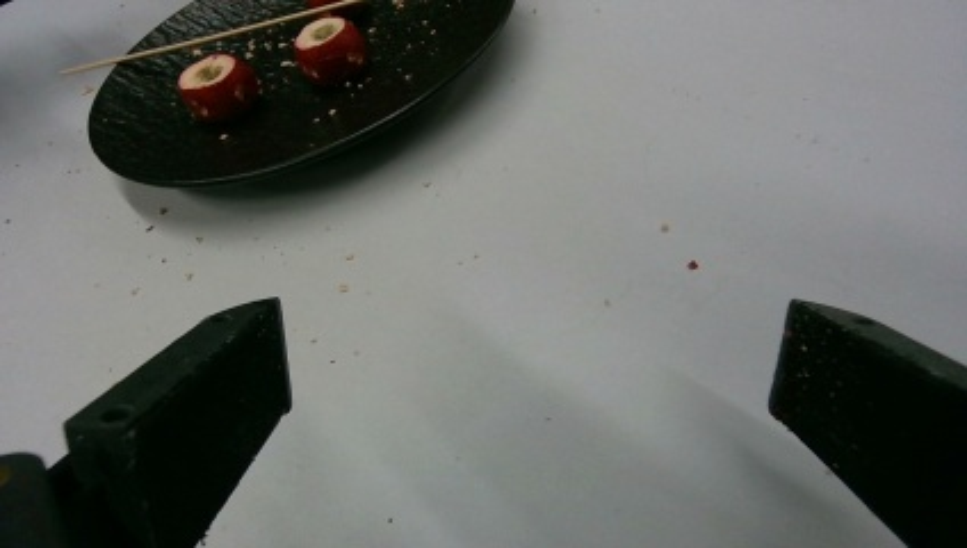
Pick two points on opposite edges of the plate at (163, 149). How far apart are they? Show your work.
Physical size ≈ 17.4 cm
Opposite edges: (92, 146), (490, 45)
Apparent size = √((490 − 92)² + (146 − 45)²) = 411 px
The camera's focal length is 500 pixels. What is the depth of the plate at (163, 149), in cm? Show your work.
Depth = focal length × physical size / apparent size = 500 × 17.4 / 411 = 21.2 cm
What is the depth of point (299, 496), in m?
0.125
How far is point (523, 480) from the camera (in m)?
0.116
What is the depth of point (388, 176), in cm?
19.1
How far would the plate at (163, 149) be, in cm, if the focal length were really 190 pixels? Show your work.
Depth = focal length × physical size / apparent size = 190 × 17.4 / 411 = 8.0 cm
